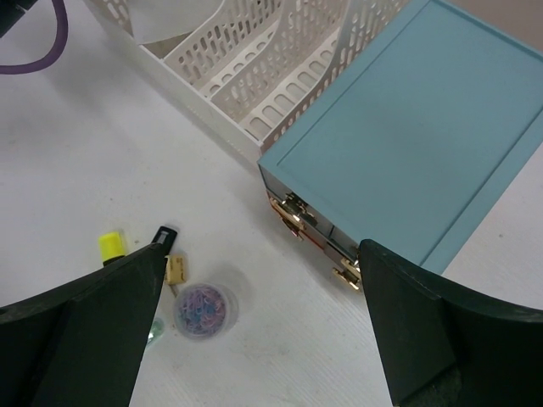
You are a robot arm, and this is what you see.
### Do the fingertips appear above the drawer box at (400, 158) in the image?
No.

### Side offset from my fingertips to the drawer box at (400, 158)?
My estimate is 11cm to the right.

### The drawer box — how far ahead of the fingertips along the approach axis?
About 12cm along the axis.

